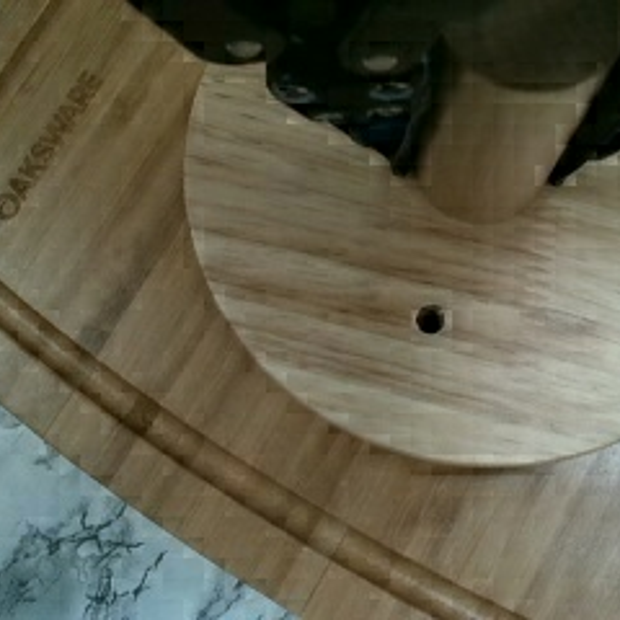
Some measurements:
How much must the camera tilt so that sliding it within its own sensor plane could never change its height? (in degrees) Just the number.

13

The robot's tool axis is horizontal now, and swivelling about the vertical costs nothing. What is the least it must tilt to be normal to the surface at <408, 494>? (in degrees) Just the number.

89

